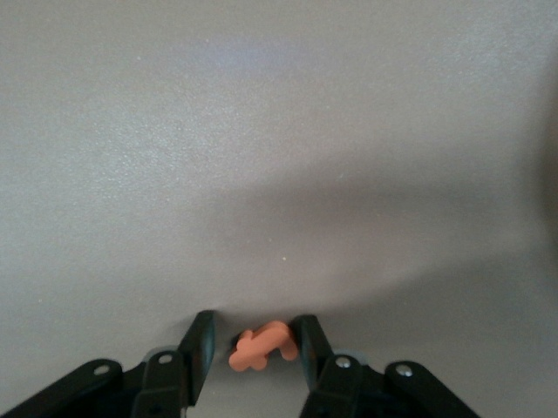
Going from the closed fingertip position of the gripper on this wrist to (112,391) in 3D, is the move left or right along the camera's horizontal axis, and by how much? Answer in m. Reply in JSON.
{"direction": "left", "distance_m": 0.042}

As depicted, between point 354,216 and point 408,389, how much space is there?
71 millimetres

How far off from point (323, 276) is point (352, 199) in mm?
37

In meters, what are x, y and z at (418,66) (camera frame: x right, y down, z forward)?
(0.058, -0.061, 0.141)

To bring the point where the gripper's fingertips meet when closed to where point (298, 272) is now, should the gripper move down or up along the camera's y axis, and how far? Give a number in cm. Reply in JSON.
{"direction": "up", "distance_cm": 3.2}

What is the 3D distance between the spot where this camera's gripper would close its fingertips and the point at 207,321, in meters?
0.028

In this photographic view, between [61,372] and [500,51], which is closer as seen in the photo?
[500,51]

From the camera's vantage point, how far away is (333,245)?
0.493 feet

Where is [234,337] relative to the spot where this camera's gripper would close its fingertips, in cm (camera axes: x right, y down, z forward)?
(-1.1, 0.0, -0.7)

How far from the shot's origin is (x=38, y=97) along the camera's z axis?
150 millimetres

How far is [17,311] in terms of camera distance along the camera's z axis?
16.1 cm

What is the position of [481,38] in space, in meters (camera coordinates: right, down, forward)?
(0.083, -0.071, 0.139)

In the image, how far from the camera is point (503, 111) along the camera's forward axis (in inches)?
5.55

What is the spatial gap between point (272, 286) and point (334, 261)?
0.099 ft

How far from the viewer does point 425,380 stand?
10.3 centimetres

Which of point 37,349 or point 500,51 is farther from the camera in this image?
point 37,349

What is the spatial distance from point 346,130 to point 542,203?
9.0 cm

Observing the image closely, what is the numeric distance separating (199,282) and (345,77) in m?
0.111

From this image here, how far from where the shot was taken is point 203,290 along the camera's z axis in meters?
0.155

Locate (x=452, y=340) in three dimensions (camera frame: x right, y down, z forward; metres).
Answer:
(0.078, 0.059, 0.152)

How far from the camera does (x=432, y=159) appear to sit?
5.69 inches

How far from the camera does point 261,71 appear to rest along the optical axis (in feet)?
0.474

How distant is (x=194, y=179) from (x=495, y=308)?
0.480 feet

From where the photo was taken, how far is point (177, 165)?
0.150 metres
